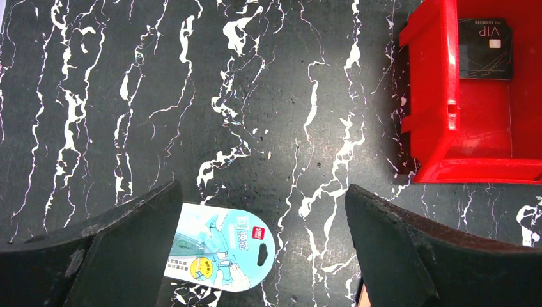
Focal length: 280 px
[request] In image terms, is the black VIP card at [484, 48] left of the end effector?
[reply] no
[request] How far does the pale blue printed package card at [220, 246] lie from the point of view of this shot, in cm? Leave out the unit.
[reply] 27.4
[request] sideways offset the pale blue printed package card at [220, 246] vs gripper
Report lengths in cm. Leave out the unit. Count right as positive.
[reply] -4.3
[request] How far does the camera sit from the black VIP card at [484, 48], in cm? Leave out the unit.
[reply] 27.1
